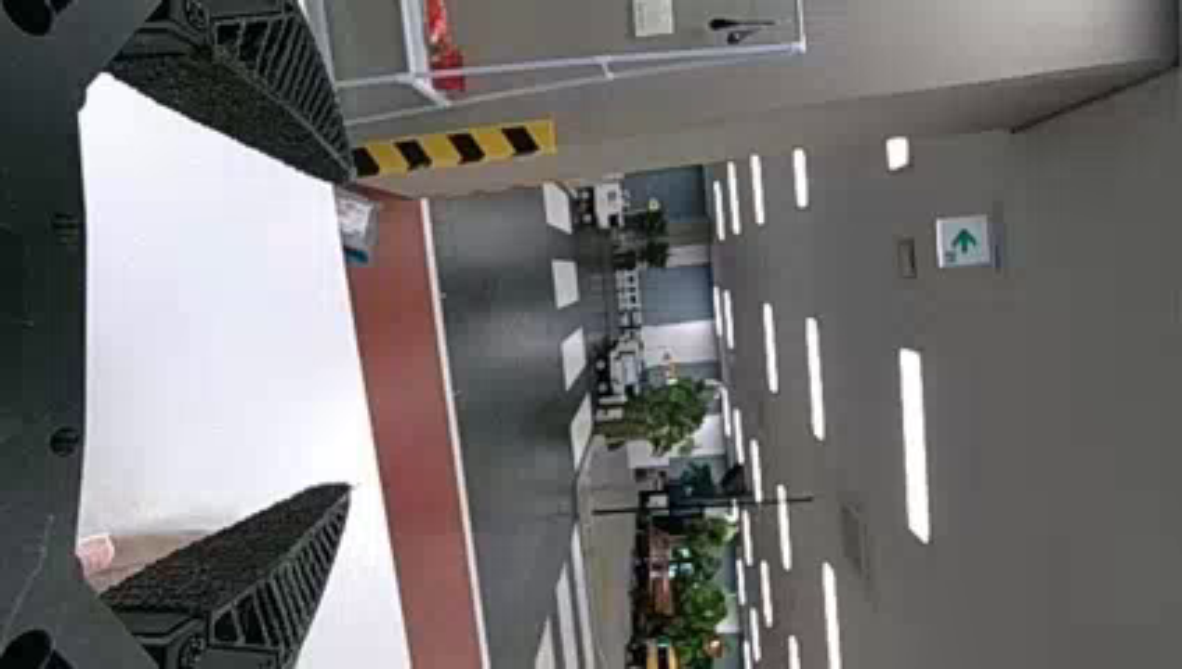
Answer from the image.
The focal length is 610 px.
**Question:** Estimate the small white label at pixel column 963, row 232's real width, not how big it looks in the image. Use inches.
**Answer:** Around 9.2 in across.

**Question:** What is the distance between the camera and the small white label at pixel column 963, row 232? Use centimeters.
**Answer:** Roughly 277.3 cm from the viewpoint.

